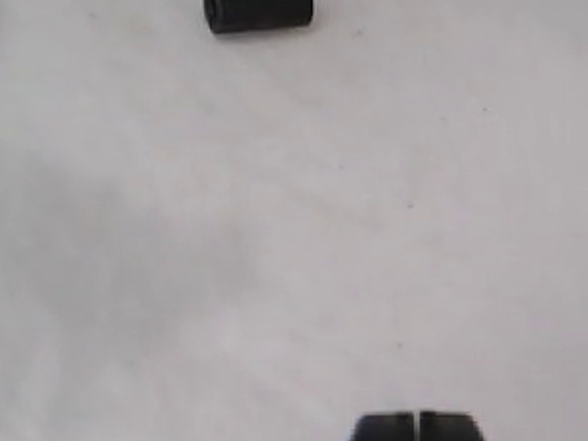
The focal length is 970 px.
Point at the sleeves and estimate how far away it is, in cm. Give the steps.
Location: (258, 2)
Endpoints: (205, 8), (312, 0)
Apparent span = √((312 − 205)² + (8 − 0)²) = 107 px
True span ≈ 3.6 cm
Depth = focal length × true span / apparent span = 970 × 3.6 / 107 = 32.6 cm
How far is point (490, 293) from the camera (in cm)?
34.9
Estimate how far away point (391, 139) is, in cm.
35.1
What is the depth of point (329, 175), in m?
0.338
